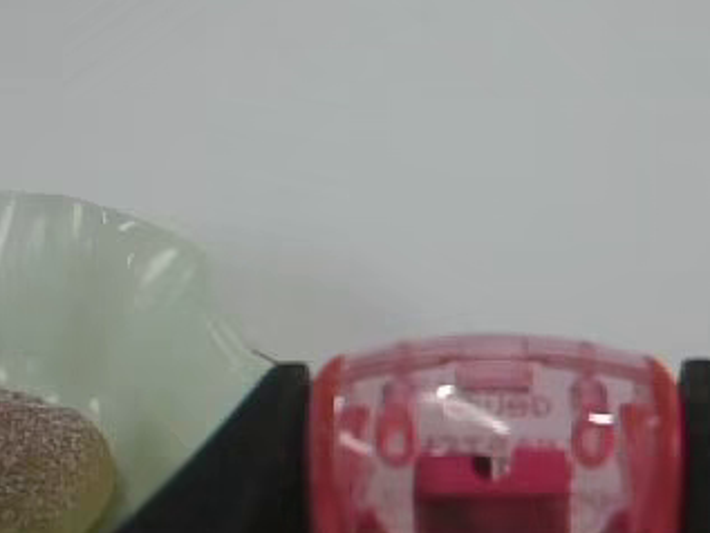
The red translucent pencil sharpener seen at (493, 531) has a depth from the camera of 0.104 metres.
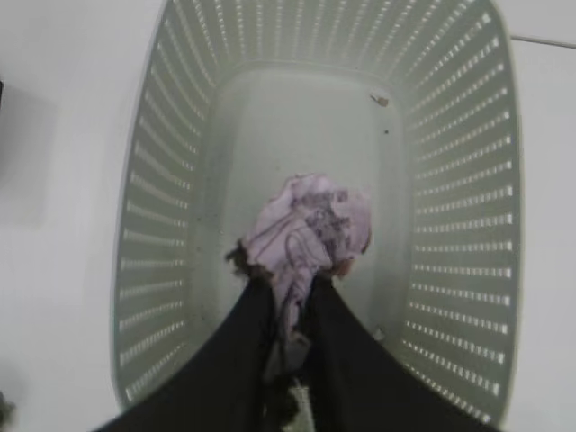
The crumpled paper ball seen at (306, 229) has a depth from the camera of 0.111 metres.
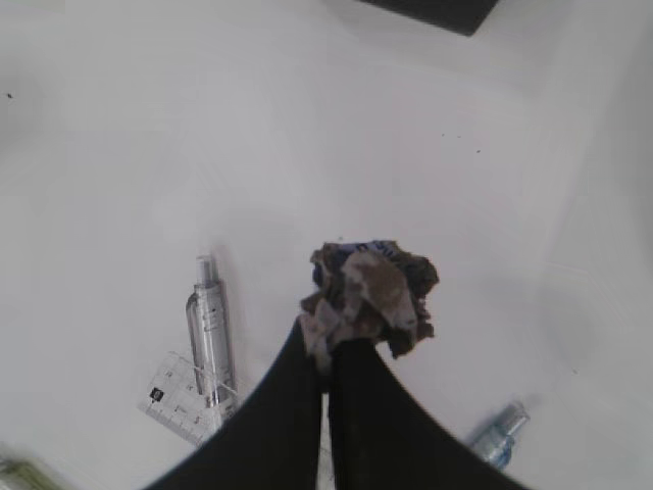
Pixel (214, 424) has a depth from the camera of 0.215 metres.
